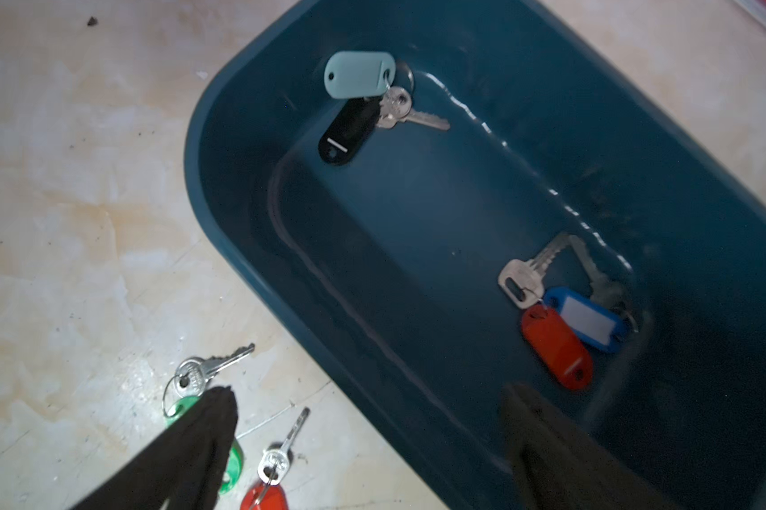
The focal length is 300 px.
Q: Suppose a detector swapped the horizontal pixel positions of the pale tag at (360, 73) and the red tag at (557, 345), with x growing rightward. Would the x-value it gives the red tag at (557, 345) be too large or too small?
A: Too small.
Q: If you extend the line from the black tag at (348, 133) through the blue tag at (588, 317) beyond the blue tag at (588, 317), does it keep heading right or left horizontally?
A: Right.
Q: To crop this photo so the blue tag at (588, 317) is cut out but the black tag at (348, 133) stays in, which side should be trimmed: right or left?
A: Right.
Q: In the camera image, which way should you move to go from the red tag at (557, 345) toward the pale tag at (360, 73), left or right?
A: Left.
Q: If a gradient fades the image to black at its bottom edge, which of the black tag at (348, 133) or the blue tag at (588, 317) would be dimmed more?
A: The blue tag.
